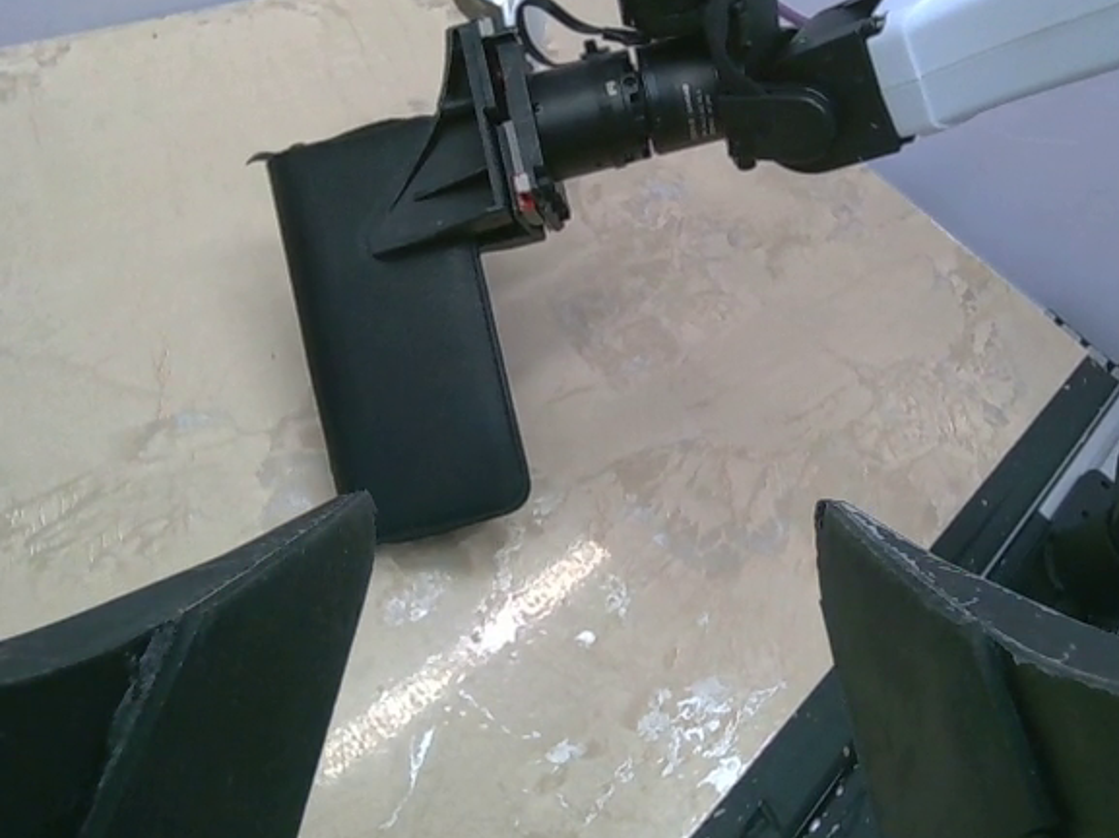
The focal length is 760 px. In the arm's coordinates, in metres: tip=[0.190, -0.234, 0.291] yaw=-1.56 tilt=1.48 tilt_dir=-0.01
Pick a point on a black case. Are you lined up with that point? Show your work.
Black case: at (398, 326)
Spot straight below the gripper: (481, 774)
Gap right in the picture ≈ -0.070 m
Gap up in the picture ≈ 0.187 m
Picture right, in the arm's axes = (cos(yaw), sin(yaw)) = (cos(-1.56), sin(-1.56)) = (0.011, -1.000)
Picture up, in the arm's axes = (-sin(yaw), cos(yaw)) = (1.000, 0.011)
Move = gap right * picture right + gap up * picture up = -0.070 * (0.011, -1.000) + 0.187 * (1.000, 0.011) = (0.186, 0.072) m
Target = tip + move = (0.190, -0.234) + (0.186, 0.072) = (0.376, -0.162) m
Distance to move = sqrt(0.186^2 + 0.072^2) = 0.199 m
Lined up (within 0.02 m)? 0.199 >= 0.02, so no
